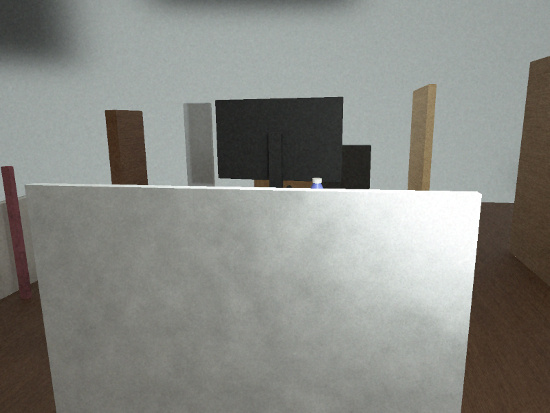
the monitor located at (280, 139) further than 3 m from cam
No.
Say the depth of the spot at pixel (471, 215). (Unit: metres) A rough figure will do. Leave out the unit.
0.5
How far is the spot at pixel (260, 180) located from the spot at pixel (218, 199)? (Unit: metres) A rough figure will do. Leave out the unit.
2.3
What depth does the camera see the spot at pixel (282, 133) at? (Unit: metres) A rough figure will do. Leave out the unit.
1.7
